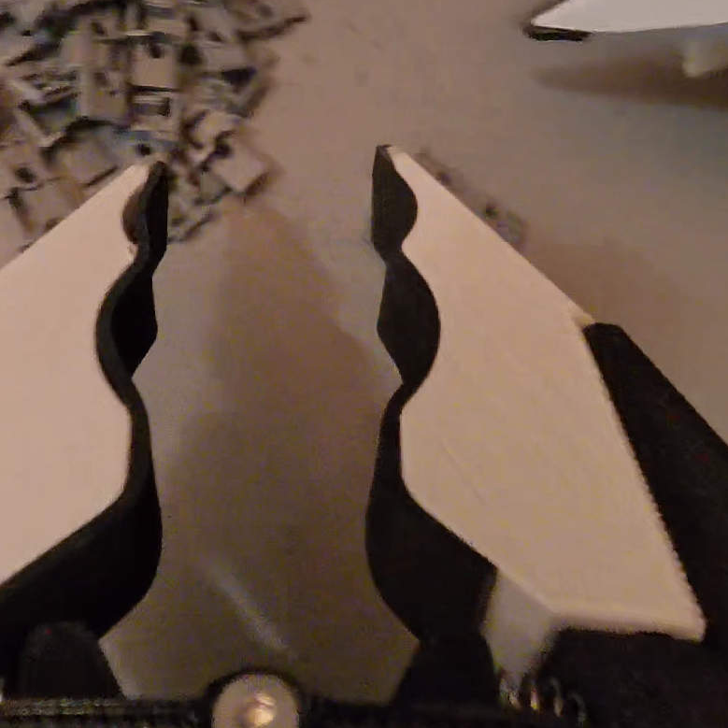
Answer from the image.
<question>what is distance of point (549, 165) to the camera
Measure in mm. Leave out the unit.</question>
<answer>235</answer>
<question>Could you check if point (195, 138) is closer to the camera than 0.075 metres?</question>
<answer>no</answer>
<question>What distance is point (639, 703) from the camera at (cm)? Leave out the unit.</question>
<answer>6.5</answer>
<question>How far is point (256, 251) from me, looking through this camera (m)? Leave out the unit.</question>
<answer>0.190</answer>
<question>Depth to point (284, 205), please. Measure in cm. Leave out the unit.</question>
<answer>19.6</answer>
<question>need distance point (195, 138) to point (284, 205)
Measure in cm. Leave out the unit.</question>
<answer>2.9</answer>
